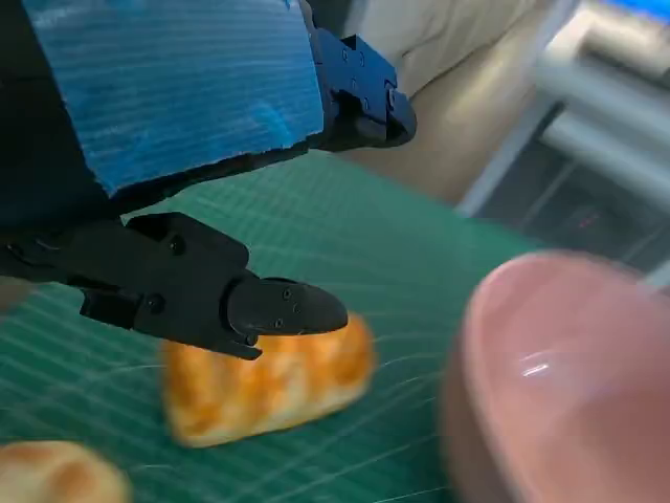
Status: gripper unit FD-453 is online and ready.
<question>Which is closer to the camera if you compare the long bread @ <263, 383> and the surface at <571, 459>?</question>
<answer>the long bread @ <263, 383></answer>
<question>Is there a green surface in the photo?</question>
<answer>Yes, there is a green surface beneath the objects.</answer>
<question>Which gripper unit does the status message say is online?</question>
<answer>FD-453</answer>
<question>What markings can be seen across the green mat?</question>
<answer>Thin, pale curved lines</answer>
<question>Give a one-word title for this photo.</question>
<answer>Robotics</answer>
